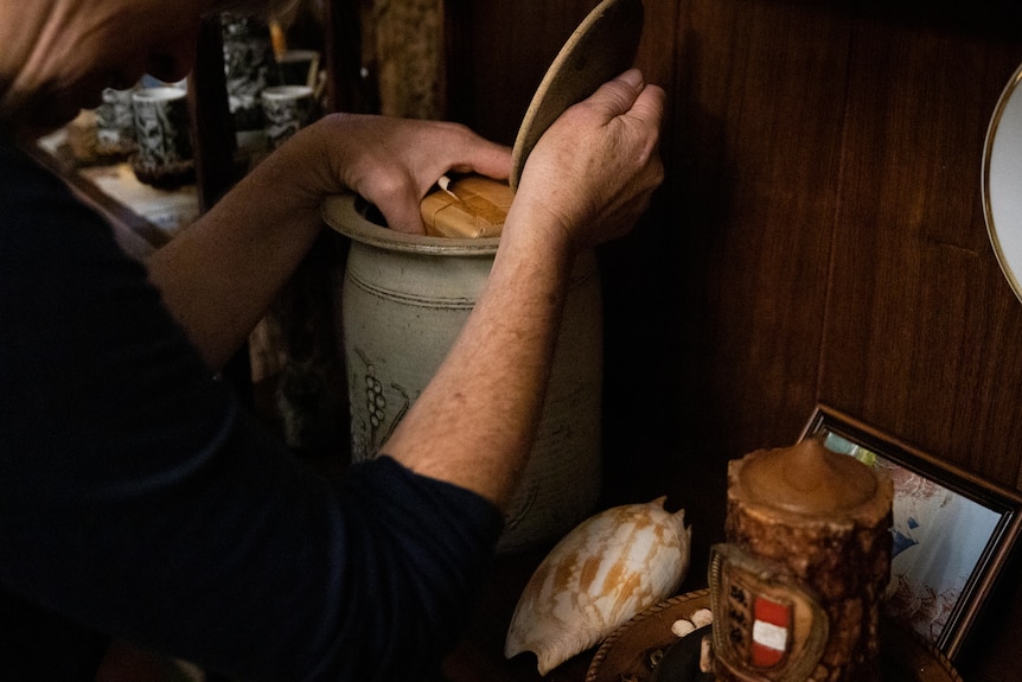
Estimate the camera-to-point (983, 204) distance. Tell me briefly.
Around 43.4 inches.
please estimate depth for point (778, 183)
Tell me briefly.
Maybe 49.2 inches.
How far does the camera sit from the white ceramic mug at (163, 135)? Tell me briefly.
It's roughly 67.6 inches from the lens.
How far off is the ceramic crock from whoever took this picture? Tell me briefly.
Close to 47.0 inches.
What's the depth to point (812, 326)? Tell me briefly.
Close to 49.7 inches.
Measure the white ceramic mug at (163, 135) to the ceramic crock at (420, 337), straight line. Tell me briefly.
~25.2 inches
